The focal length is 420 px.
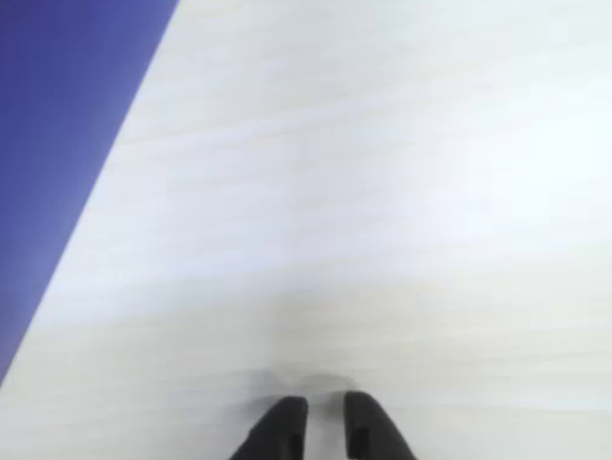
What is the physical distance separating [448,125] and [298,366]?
8.8cm

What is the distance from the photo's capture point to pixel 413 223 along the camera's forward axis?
13.4cm

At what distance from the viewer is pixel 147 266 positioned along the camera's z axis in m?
0.14

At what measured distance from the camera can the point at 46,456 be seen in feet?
0.44

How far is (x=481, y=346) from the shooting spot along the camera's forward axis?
0.13m

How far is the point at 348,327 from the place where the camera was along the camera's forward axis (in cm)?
13.2

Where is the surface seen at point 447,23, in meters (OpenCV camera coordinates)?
(0.042, -0.062, 0.141)

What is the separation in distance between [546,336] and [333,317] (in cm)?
6.2

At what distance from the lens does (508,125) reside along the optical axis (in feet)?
0.45

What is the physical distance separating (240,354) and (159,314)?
0.104ft

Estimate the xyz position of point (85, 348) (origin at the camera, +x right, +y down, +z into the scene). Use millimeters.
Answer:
(-78, 42, 138)

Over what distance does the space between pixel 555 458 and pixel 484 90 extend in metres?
0.11

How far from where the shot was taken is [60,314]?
13.9cm

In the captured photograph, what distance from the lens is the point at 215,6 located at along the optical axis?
0.483 ft

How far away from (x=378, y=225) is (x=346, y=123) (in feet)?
0.11

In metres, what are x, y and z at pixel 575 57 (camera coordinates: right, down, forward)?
(0.079, -0.050, 0.137)

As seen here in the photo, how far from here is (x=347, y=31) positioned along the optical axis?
0.14 meters

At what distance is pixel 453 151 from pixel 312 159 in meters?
0.04
